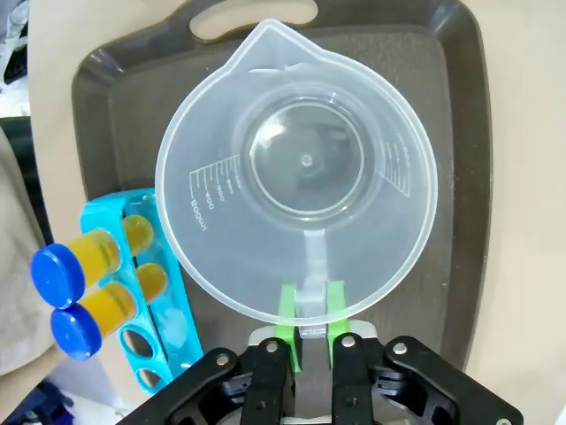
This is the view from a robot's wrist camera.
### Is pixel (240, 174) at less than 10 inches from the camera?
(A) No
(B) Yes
B

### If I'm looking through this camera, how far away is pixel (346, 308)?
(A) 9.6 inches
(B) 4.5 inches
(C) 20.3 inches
B

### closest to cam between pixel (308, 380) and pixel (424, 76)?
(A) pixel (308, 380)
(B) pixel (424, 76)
B

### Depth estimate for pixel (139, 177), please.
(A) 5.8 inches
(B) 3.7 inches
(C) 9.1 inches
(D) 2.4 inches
C

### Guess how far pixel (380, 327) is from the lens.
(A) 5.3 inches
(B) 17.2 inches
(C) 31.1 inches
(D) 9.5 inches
D

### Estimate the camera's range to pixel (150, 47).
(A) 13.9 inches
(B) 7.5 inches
B

